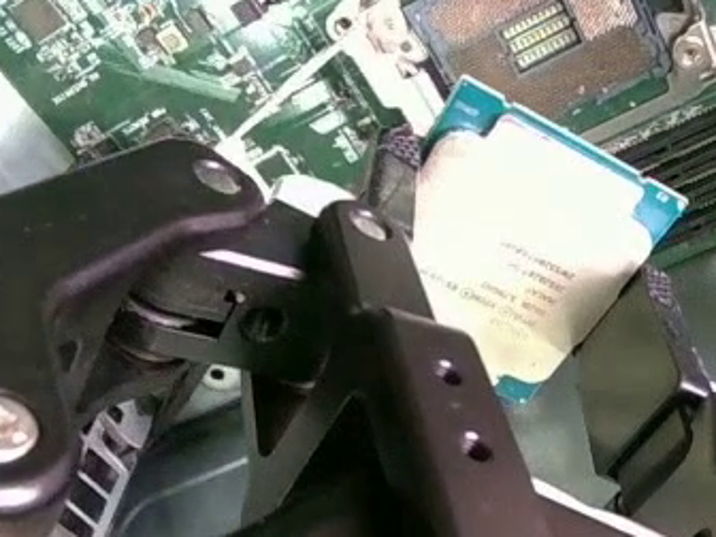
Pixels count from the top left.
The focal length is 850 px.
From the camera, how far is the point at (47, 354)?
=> About 73 mm.
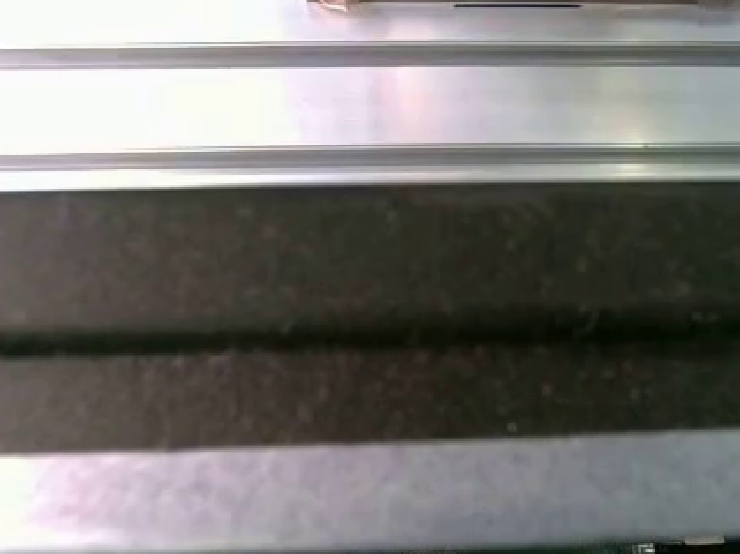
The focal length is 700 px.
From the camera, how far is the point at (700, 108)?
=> About 232 mm.
